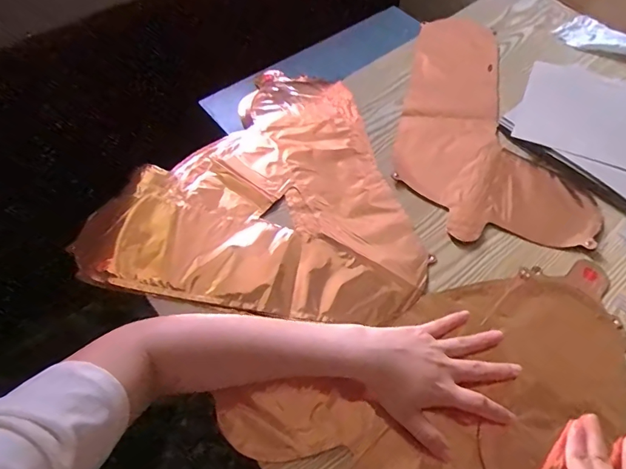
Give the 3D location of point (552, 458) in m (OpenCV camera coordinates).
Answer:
(0.212, 0.199, 0.402)

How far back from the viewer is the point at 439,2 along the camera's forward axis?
117.8cm

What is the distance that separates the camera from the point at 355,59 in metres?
0.78

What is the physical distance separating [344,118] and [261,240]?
0.23 metres

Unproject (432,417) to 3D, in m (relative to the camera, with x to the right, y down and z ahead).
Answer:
(0.110, 0.167, 0.414)

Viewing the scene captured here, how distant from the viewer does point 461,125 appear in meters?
0.64

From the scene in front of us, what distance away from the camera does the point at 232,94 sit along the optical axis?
72.9cm

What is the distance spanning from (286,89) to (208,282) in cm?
33.9

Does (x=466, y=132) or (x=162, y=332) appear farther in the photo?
(x=466, y=132)

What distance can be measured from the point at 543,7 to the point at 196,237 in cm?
69.2

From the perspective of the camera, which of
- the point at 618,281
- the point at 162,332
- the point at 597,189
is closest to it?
the point at 162,332

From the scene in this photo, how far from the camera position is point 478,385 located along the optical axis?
1.422ft

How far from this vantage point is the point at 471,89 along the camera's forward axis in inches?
26.55

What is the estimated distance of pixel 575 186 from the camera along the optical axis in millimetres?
570

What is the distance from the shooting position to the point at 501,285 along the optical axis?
50.1cm

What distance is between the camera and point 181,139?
760 mm

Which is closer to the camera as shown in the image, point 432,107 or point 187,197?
point 187,197

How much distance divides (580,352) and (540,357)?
4.2cm

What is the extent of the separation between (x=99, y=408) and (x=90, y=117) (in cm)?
37.2

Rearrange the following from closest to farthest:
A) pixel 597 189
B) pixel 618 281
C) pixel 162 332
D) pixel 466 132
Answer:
1. pixel 162 332
2. pixel 618 281
3. pixel 597 189
4. pixel 466 132

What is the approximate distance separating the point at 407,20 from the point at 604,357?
62.9 centimetres

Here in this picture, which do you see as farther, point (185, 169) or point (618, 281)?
point (185, 169)

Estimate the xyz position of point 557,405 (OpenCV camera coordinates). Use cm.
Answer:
(23.4, 16.4, 43.3)
